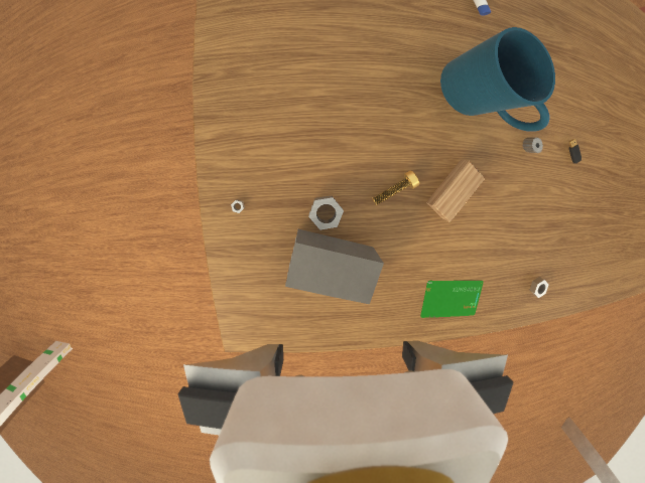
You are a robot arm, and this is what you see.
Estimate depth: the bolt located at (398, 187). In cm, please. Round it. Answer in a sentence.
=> The range from the camera to the bolt located at (398, 187) is 31 cm.
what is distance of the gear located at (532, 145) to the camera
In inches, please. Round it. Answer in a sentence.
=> From the viewpoint of this photo, the gear located at (532, 145) is 11 in away.
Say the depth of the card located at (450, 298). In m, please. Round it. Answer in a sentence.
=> The camera sees the card located at (450, 298) at a depth of 0.37 m.
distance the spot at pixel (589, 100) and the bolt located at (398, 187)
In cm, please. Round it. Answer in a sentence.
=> The actual distance between the spot at pixel (589, 100) and the bolt located at (398, 187) is close to 36 cm.
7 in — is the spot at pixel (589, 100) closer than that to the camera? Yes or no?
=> No.
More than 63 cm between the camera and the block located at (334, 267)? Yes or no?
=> No.
